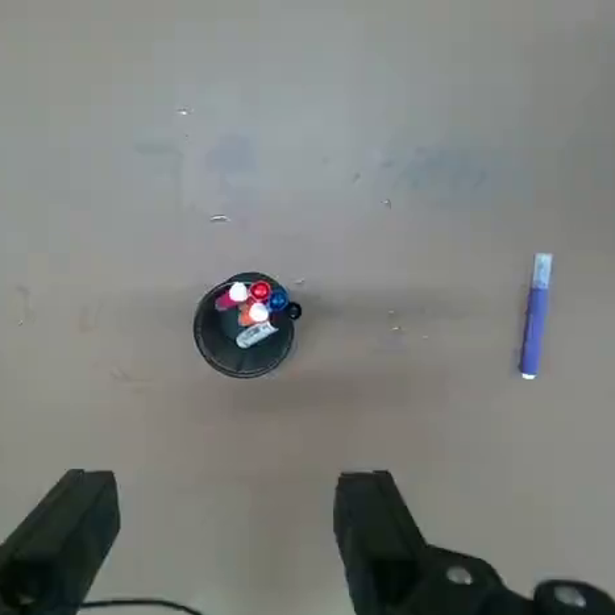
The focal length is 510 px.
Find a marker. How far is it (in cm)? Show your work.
Position in the image: (536, 316)
Endpoints: (528, 379), (543, 253)
Size in the image = sqrt((543 - 528)^2 + (379 - 253)^2) = 127 px
Real size: about 13.4 cm
Depth = focal length * real size / size in the image = 510 * 13.4 / 127 = 53.8 cm
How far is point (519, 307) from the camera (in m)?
0.533
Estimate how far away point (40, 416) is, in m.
0.587
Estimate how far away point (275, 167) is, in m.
0.517
